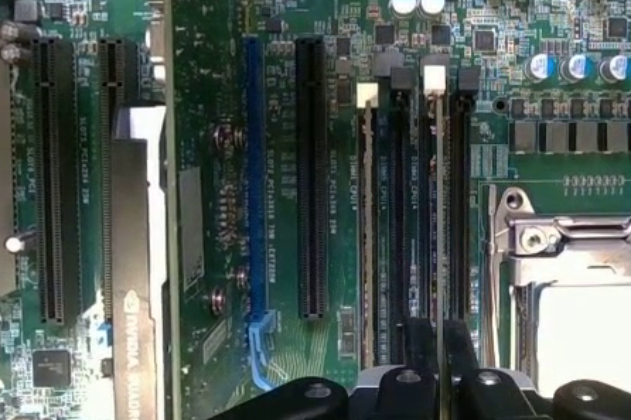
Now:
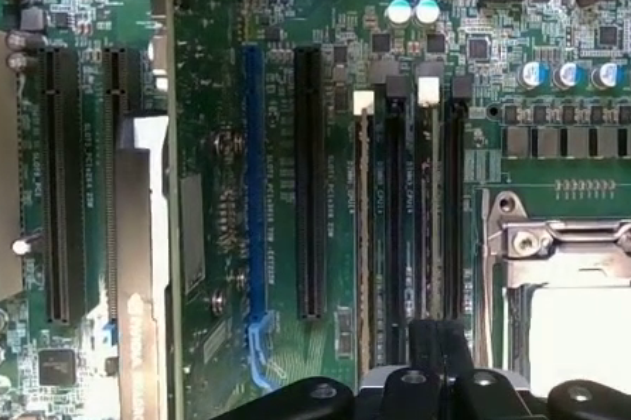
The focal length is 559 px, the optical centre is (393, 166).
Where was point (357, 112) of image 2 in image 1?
[360, 105]
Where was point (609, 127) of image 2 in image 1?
[618, 122]
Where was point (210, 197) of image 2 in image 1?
[209, 191]
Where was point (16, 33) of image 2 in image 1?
[9, 23]
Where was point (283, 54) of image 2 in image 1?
[284, 46]
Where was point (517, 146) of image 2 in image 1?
[524, 141]
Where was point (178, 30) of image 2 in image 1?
[177, 16]
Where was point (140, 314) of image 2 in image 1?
[137, 313]
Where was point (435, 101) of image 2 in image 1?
[441, 94]
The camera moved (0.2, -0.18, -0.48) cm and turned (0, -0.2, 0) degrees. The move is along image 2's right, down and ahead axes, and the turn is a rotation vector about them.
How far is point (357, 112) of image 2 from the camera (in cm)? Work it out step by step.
Match in image 1: (360, 105)
Lens distortion: small
Without the rotation = (360, 105) rotated by (0, 0.2, 0) degrees = (362, 105)
Parallax in y = 105 - 112 = -7 px, too small to triangulate
Depth ~ 17.2 cm
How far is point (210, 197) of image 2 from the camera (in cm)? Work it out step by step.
Match in image 1: (209, 191)
Lens distortion: small
Without the rotation = (209, 191) rotated by (0, 0.2, 0) degrees = (211, 191)
Parallax in y = 191 - 197 = -6 px, too small to triangulate
Depth ~ 14.1 cm
